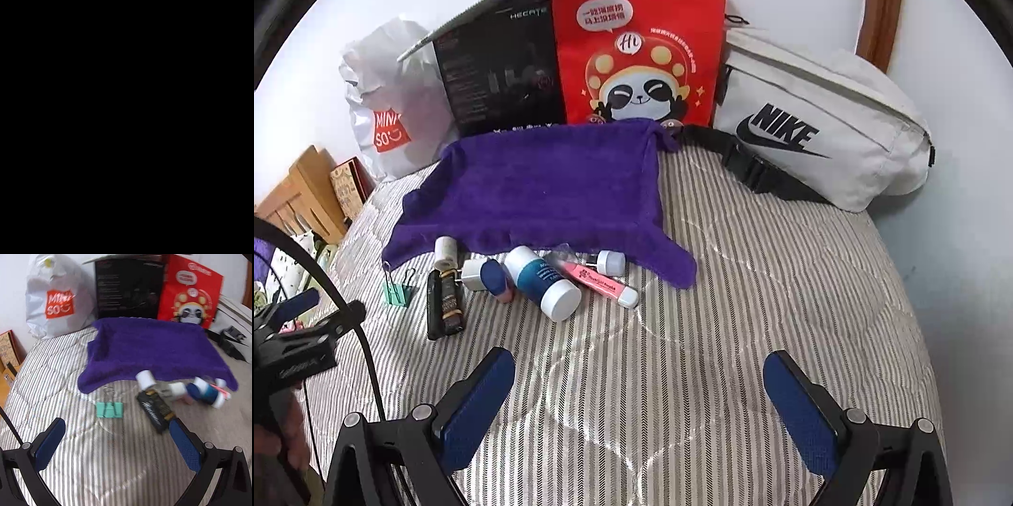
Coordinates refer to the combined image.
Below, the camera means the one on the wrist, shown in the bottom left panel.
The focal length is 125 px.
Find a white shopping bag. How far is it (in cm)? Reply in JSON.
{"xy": [55, 296], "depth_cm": 24.3}
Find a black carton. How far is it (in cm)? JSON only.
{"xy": [130, 284], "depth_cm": 28.8}
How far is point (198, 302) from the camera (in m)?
0.293
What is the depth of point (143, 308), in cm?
35.2
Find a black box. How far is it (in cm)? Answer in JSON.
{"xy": [155, 411], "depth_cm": 18.0}
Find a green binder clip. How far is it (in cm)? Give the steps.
Location: (110, 409)
Edge pixels: (97, 402), (121, 402)
Apparent size = 121 - 97 = 24 px
Physical size ≈ 3.8 cm
Depth = focal length · physical size / apparent size = 125 · 3.8 / 24 = 19.8 cm
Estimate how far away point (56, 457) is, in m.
0.144
